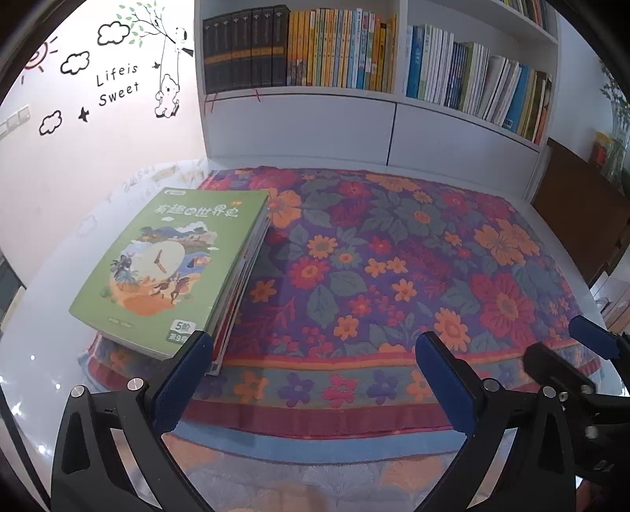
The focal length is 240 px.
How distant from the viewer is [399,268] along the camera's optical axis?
290 mm

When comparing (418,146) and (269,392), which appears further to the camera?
(418,146)

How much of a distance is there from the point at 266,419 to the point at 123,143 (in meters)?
1.856

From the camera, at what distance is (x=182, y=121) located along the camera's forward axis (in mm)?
1738

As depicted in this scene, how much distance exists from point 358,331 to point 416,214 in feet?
0.827

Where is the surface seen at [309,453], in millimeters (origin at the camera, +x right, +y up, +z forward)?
(-2, -149, 147)

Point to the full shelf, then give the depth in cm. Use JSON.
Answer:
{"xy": [315, 91], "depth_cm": 46.1}

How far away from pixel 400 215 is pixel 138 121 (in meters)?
1.915

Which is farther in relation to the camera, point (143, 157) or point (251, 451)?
point (143, 157)

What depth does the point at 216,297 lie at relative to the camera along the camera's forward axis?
6.88 inches

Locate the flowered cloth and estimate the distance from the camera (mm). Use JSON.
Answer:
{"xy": [394, 256], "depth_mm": 306}

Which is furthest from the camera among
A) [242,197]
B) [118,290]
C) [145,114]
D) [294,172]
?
[145,114]

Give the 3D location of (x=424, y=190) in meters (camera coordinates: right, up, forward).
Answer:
(0.234, 0.153, 0.450)

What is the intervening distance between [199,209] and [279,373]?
0.673ft

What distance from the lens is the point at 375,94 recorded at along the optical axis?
448 millimetres

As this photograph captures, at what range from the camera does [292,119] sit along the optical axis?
1.690ft

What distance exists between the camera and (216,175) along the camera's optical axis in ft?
1.558

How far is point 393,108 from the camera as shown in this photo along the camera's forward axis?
0.464 metres

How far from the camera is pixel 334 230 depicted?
0.339 m
